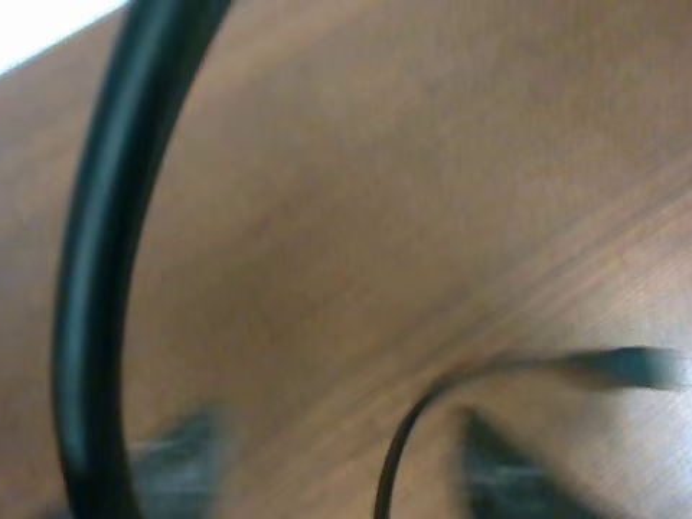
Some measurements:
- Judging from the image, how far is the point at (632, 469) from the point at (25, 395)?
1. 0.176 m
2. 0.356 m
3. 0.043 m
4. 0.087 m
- 2.
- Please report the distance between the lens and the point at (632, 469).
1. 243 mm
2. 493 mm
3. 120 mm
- 1.
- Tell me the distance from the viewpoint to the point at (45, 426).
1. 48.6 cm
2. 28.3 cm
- 2.
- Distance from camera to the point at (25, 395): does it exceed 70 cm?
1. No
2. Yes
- 1.
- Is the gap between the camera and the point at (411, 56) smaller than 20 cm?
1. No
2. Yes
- 1.
